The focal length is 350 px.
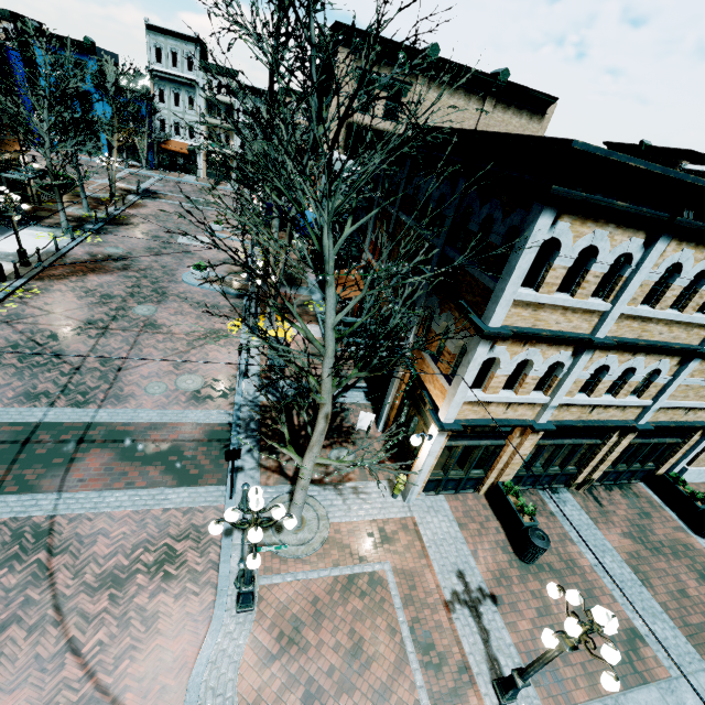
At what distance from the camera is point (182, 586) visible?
7.86 metres

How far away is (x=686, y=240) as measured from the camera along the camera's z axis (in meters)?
7.57

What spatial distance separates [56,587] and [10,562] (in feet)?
4.06

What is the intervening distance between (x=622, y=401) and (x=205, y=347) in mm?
15348

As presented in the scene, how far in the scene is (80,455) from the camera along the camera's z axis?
32.7ft

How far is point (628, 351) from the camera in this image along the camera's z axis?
363 inches

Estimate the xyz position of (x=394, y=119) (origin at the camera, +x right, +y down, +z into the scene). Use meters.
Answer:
(2.80, -15.38, 23.27)

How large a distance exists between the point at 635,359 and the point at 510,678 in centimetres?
804

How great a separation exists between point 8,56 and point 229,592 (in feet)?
104

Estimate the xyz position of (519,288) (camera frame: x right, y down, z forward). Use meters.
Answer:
(3.56, -1.37, 7.52)

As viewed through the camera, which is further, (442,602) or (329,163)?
(442,602)

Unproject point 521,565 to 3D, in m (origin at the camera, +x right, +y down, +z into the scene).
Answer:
(4.75, 5.99, 9.91)

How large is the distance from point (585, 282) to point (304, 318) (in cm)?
1406

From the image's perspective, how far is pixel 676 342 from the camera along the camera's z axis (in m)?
9.41

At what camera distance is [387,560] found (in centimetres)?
922

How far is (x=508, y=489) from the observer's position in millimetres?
10656

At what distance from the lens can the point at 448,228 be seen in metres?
9.32

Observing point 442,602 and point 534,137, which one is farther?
point 442,602

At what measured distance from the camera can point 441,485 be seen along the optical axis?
11.1 meters

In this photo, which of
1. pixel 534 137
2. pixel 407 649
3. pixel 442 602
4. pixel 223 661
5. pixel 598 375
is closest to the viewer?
pixel 534 137

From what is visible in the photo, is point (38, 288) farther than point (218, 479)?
Yes

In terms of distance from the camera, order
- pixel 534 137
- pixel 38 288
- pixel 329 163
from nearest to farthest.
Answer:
pixel 329 163, pixel 534 137, pixel 38 288

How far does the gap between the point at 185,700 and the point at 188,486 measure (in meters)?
4.60
